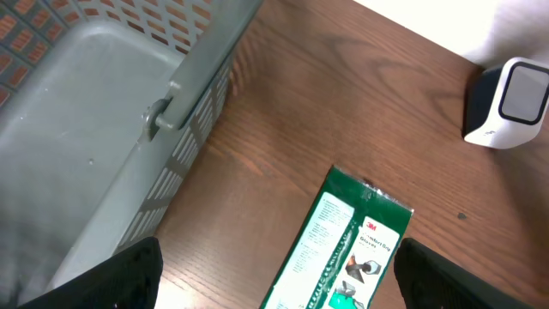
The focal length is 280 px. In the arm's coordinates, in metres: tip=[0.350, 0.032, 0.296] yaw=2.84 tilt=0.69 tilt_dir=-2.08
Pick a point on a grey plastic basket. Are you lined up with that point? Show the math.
Grey plastic basket: at (101, 142)
Spot straight below the gripper: (238, 225)
Gap right in the picture ≈ -0.183 m
Gap up in the picture ≈ 0.103 m
Picture right, in the arm's axes = (cos(yaw), sin(yaw)) = (cos(2.84), sin(2.84)) = (-0.955, 0.297)
Picture up, in the arm's axes = (-sin(yaw), cos(yaw)) = (-0.297, -0.955)
Move = gap right * picture right + gap up * picture up = -0.183 * (-0.955, 0.297) + 0.103 * (-0.297, -0.955) = (0.144, -0.153) m
New position = tip + move = (0.350, 0.032) + (0.144, -0.153) = (0.494, -0.121) m
Distance to move = sqrt(0.144^2 + (-0.153)^2) = 0.210 m
Lined up (within 0.02 m)? 0.210 >= 0.02, so no
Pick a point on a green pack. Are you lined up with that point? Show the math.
Green pack: at (330, 274)
Spot straight below the gripper: (238, 225)
Gap right in the picture ≈ 0.127 m
Gap up in the picture ≈ -0.065 m
Picture right, in the arm's axes = (cos(yaw), sin(yaw)) = (cos(2.84), sin(2.84)) = (-0.955, 0.297)
Picture up, in the arm's axes = (-sin(yaw), cos(yaw)) = (-0.297, -0.955)
Move = gap right * picture right + gap up * picture up = 0.127 * (-0.955, 0.297) + (-0.065) * (-0.297, -0.955) = (-0.102, 0.100) m
New position = tip + move = (0.350, 0.032) + (-0.102, 0.100) = (0.248, 0.132) m
Distance to move = sqrt((-0.102)^2 + 0.100^2) = 0.143 m
Lined up (within 0.02 m)? 0.143 >= 0.02, so no
